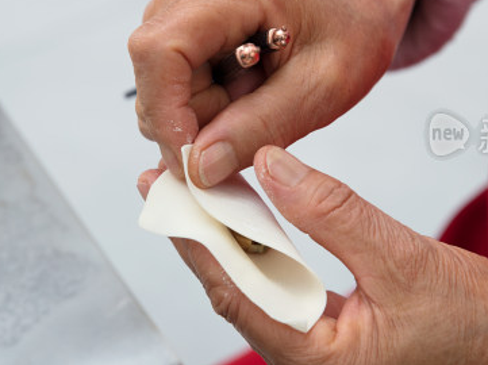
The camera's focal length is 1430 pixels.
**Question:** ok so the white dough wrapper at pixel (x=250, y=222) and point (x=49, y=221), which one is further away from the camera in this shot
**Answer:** point (x=49, y=221)

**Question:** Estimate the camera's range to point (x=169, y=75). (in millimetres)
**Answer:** 505

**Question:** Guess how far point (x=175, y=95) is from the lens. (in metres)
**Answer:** 0.511

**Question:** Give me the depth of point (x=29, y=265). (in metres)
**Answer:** 0.620

